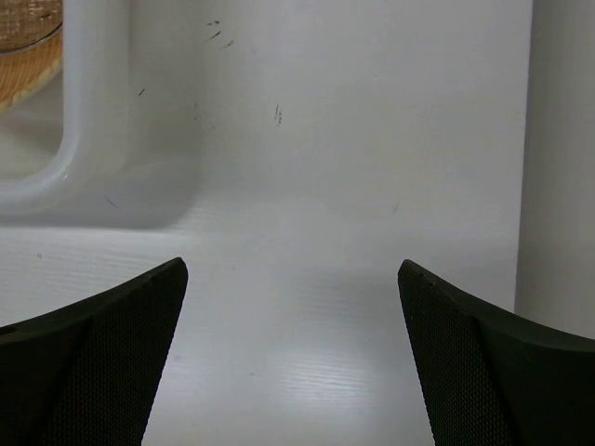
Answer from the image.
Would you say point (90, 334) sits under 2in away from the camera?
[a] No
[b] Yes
a
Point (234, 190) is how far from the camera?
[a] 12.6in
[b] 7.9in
a
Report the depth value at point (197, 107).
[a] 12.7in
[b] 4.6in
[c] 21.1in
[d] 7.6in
a
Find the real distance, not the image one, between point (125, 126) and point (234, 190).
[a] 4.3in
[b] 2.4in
a
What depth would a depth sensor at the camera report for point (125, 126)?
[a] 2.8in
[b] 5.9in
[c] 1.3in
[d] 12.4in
d
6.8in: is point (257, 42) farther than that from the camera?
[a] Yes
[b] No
a
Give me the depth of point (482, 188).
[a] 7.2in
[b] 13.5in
b
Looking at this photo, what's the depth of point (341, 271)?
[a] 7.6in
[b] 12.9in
b
